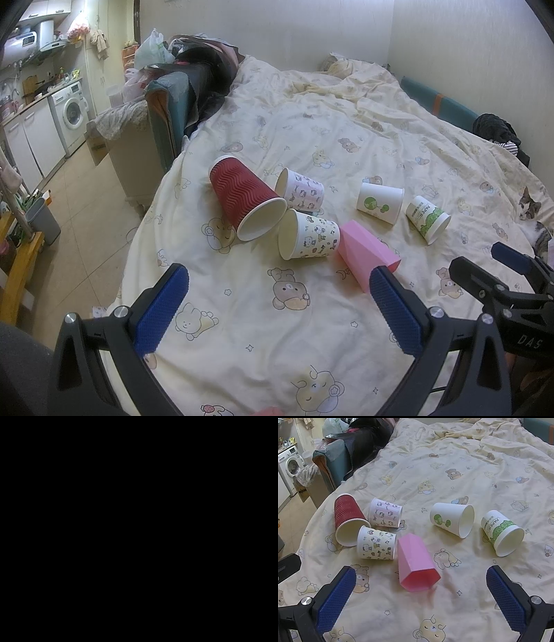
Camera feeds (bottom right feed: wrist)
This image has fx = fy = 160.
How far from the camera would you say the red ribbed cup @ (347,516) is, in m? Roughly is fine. 0.33 m
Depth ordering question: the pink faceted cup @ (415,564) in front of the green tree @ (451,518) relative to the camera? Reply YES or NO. YES
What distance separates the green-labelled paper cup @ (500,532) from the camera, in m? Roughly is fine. 0.26 m
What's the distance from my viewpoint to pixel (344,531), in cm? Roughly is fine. 32 cm
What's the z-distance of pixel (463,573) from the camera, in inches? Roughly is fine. 11 in
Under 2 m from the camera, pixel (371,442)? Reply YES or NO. YES
